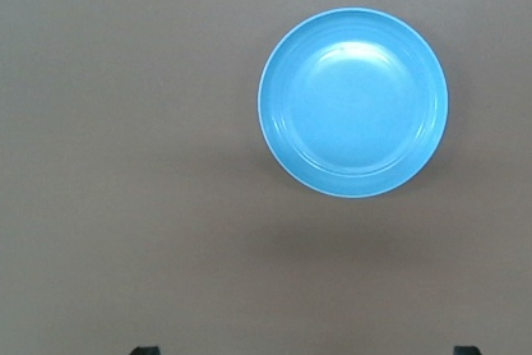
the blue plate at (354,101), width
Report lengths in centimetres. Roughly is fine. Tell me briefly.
20 cm wide.
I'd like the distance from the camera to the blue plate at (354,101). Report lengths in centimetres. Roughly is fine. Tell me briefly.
That's 53 cm.
